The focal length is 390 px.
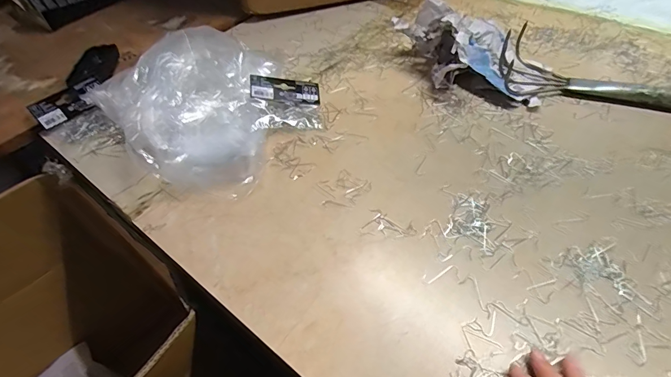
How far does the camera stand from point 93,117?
1.807 feet

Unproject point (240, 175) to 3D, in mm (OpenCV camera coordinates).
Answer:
(-116, -16, 474)

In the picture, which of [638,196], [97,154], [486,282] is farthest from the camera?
[97,154]

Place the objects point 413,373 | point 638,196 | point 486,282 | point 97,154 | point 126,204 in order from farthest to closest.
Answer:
point 97,154
point 126,204
point 638,196
point 486,282
point 413,373

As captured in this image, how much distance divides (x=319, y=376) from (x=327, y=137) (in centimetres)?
29.3

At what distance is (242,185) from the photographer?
0.464 meters

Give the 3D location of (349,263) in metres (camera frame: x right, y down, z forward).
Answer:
(0.014, 0.075, 0.386)

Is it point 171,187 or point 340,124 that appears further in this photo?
point 340,124

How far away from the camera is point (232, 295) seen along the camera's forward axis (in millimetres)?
375

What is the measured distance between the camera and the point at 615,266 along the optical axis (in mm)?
358

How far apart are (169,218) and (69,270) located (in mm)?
339

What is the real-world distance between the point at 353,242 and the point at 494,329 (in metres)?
0.151

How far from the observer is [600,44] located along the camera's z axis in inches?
23.52

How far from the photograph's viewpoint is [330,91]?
574mm

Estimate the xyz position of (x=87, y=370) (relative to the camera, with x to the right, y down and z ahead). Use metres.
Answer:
(-0.454, 0.333, 0.710)

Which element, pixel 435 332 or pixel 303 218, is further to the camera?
pixel 303 218

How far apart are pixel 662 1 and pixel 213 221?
82.4cm

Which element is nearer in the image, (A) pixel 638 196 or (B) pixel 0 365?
(A) pixel 638 196

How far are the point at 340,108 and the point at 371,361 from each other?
34.2cm

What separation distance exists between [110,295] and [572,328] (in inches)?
28.14

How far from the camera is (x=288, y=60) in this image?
63.6 centimetres

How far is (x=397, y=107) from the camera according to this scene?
1.781 ft

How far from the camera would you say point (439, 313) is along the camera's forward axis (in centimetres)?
34.6
